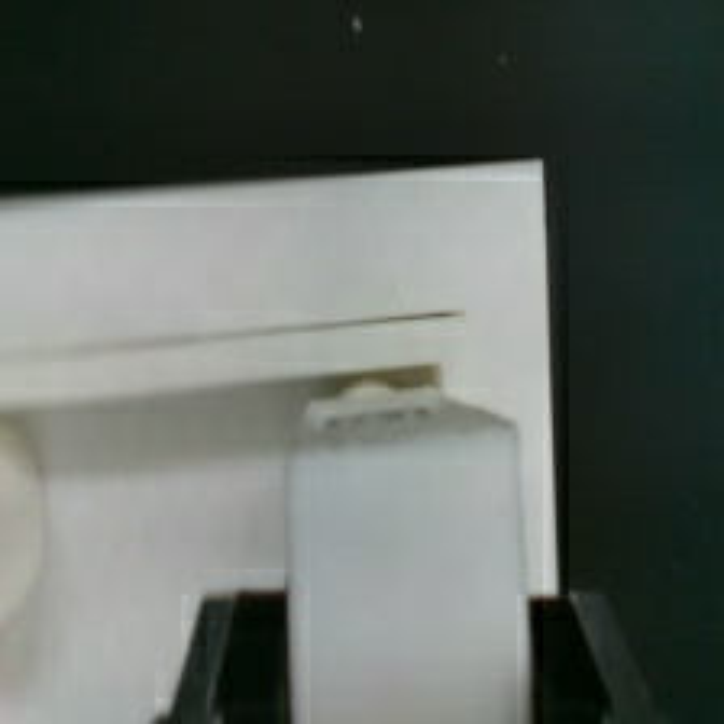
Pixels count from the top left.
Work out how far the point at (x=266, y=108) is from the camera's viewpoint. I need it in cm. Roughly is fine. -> 15 cm.
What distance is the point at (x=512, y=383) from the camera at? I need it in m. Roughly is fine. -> 0.13 m.
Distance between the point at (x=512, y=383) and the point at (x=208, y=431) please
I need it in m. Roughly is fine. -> 0.09 m.
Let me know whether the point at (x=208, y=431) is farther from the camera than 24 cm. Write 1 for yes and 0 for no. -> 0
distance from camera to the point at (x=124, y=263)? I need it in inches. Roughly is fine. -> 5 in.
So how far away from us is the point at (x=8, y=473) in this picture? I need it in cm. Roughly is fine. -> 14 cm.
